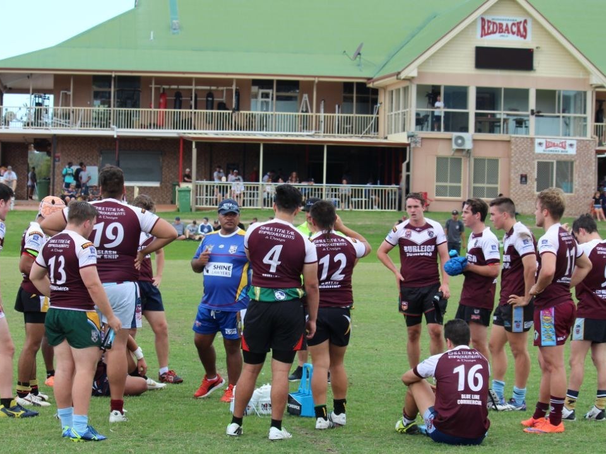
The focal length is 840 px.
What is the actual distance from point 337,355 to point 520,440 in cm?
187

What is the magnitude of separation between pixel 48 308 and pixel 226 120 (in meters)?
34.2

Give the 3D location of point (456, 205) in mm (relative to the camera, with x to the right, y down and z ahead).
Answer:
(7105, -1011, 39363)

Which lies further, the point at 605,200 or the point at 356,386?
the point at 605,200

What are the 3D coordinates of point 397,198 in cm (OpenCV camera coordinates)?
(438, -131, 3933)

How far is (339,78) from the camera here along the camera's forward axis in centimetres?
4112

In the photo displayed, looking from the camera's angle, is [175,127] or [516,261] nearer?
[516,261]

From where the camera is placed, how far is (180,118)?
40.7 m

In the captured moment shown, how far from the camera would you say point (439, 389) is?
7.54 metres

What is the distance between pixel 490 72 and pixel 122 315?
33.6 metres

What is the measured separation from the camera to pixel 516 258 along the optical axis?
29.3 feet

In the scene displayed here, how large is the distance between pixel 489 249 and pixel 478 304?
2.03 feet

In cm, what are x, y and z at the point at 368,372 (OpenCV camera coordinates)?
(83, 184, 1062)

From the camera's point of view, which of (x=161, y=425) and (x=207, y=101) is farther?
(x=207, y=101)

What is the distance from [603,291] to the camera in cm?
901

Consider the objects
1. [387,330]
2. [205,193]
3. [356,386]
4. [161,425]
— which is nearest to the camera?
[161,425]

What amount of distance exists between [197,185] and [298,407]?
30.3 m

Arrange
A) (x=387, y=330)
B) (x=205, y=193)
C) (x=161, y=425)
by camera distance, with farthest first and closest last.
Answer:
1. (x=205, y=193)
2. (x=387, y=330)
3. (x=161, y=425)

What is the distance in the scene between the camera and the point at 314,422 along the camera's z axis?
8.42 meters

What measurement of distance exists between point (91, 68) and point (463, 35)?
1743cm

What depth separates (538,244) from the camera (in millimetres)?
8377

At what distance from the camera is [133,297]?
8.28 m

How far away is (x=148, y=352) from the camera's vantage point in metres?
11.8
